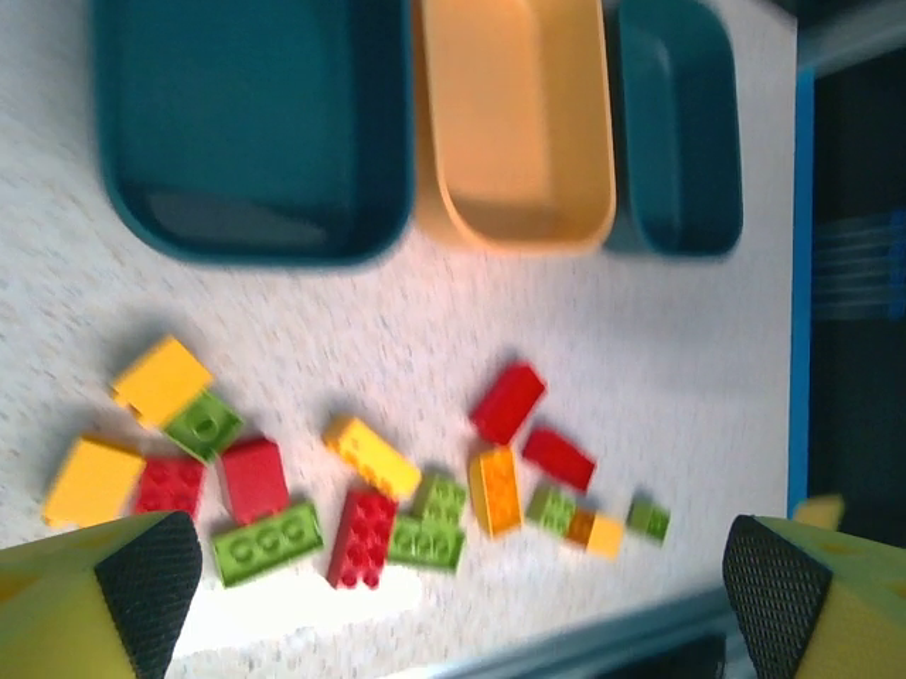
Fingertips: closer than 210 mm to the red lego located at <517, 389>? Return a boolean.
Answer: False
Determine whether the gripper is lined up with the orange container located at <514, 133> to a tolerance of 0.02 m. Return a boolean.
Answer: False
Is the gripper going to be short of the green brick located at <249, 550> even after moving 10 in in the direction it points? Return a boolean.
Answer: False
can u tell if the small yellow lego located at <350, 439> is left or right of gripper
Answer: Left!
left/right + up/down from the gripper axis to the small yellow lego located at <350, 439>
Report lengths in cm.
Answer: It's 6.9 cm left and 14.0 cm down in the gripper's frame.
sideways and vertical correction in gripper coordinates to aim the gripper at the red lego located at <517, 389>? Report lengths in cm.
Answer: Aligning the claw with the red lego located at <517, 389> in the end effector's frame takes 4.4 cm right and 15.9 cm down.
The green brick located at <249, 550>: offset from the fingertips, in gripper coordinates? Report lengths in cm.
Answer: Using the gripper's own axes, the move from the fingertips to the green brick located at <249, 550> is 12.8 cm left, 19.3 cm down and 16.8 cm forward.
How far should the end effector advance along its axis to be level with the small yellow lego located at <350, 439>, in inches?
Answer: 8.3 in in the pointing direction.
